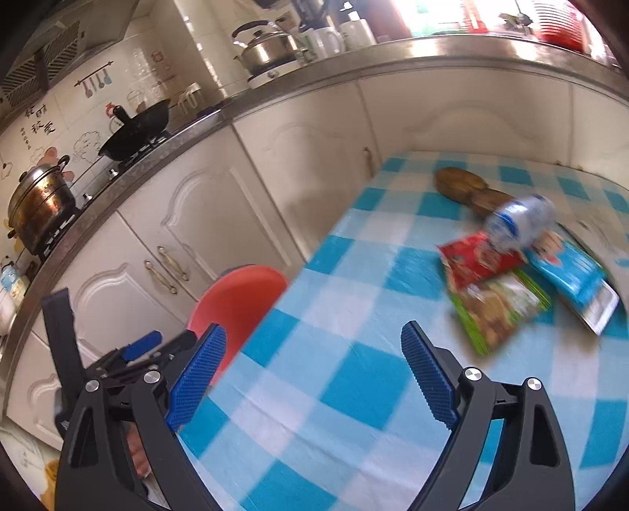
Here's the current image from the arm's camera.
How far is it from point (161, 127) over to point (292, 338)?
A: 84.7 centimeters
B: 47.8 centimeters
A: 84.7 centimeters
is point (522, 276) further away than 8.7 centimeters from cam
A: Yes
B: No
A: Yes
Would point (384, 357) be more than 7 centimeters from the camera in this shot?
A: Yes
B: No
A: Yes
Is point (230, 129) located more distant from the camera compared to point (292, 338)?
A: No
B: Yes
B: Yes
Is point (369, 425) or is point (206, 92) the farther one from the camera?
A: point (206, 92)
B: point (369, 425)
A: point (206, 92)
Need depth of point (161, 127) from the camera.
A: 61.9 centimeters
B: 132.5 centimeters
A: 61.9 centimeters
